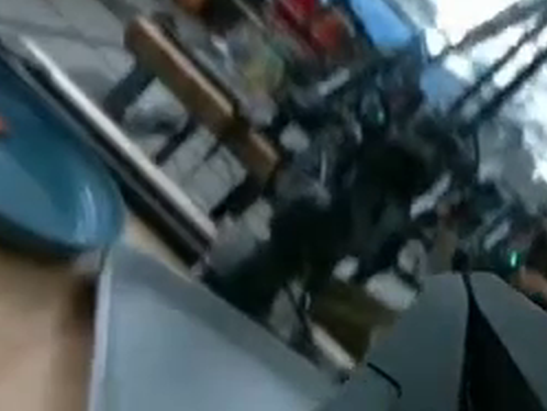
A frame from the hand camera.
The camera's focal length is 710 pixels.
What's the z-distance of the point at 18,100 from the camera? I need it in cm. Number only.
70

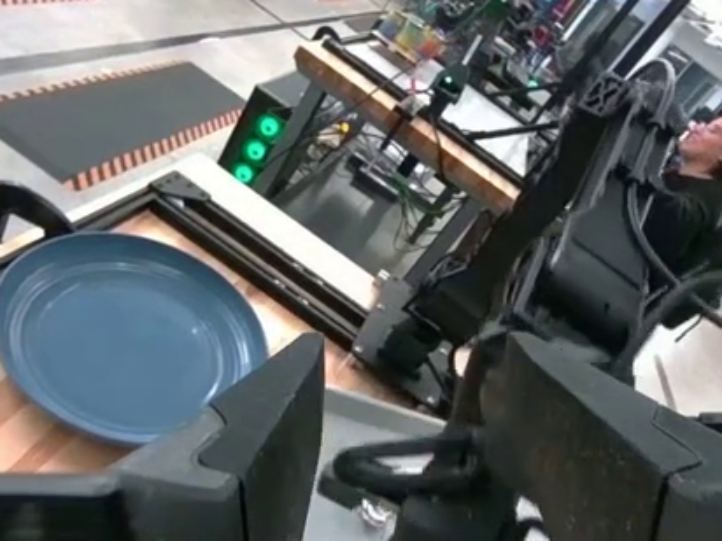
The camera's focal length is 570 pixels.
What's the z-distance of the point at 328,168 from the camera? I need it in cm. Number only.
296

